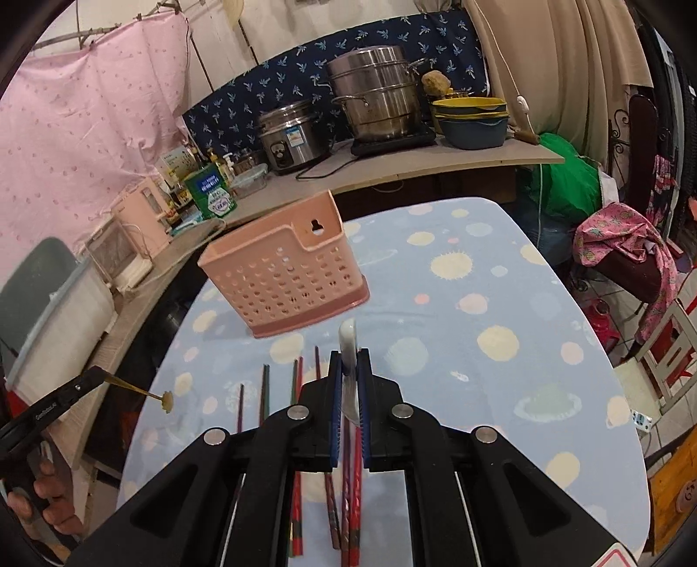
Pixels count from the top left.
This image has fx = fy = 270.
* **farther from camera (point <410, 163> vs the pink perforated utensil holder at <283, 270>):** point <410, 163>
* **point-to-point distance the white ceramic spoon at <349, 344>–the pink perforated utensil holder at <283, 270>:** 23.1 centimetres
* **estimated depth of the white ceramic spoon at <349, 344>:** 10.6 centimetres
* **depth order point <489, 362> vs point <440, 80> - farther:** point <440, 80>
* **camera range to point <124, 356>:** 61.9 centimetres
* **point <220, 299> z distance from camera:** 51.5 centimetres
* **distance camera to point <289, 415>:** 7.1 centimetres
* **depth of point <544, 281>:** 29.3 centimetres
